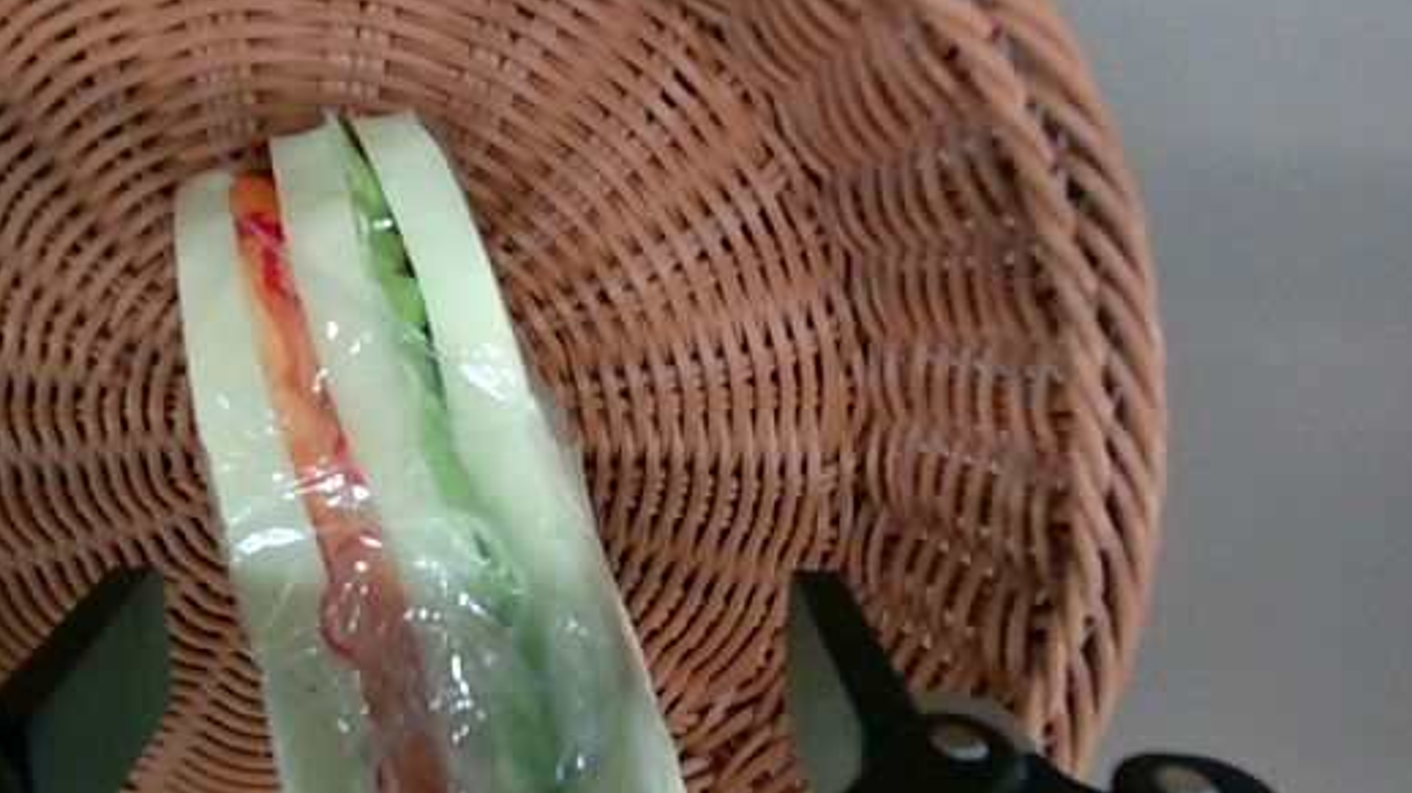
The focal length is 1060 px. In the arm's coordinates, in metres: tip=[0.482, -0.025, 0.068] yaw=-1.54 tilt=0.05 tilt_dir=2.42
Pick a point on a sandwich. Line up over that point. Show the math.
Sandwich: pixel (399, 535)
Spot straight below the gripper: (485, 587)
Offset right in the image ≈ -0.011 m
Offset up in the image ≈ 0.016 m
Image right, in the arm's axes = (cos(yaw), sin(yaw)) = (cos(-1.54), sin(-1.54)) = (0.031, -1.000)
Image up, in the arm's axes = (-sin(yaw), cos(yaw)) = (1.000, 0.031)
Move = offset right × image right + offset up × image up = -0.011 × (0.031, -1.000) + 0.016 × (1.000, 0.031) = (0.016, 0.011) m
Target = tip + move = (0.482, -0.025) + (0.016, 0.011) = (0.498, -0.014) m
Length of the move = √(0.016² + 0.011²) = 0.019 m
Lined up to begin with (within 0.02 m)? 0.019 < 0.02, so yes
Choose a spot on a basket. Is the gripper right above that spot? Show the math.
Basket: pixel (832, 123)
Spot straight below the gripper: (485, 587)
Offset right in the image ≈ 0.059 m
Offset up in the image ≈ 0.067 m
Image right, in the arm's axes = (cos(yaw), sin(yaw)) = (cos(-1.54), sin(-1.54)) = (0.031, -1.000)
Image up, in the arm's axes = (-sin(yaw), cos(yaw)) = (1.000, 0.031)
Move = offset right × image right + offset up × image up = 0.059 × (0.031, -1.000) + 0.067 × (1.000, 0.031) = (0.069, -0.057) m
Target = tip + move = (0.482, -0.025) + (0.069, -0.057) = (0.551, -0.082) m
Length of the move = √(0.069² + (-0.057)²) = 0.089 m
Lined up (within 0.02 m)? 0.089 ≥ 0.02, so no
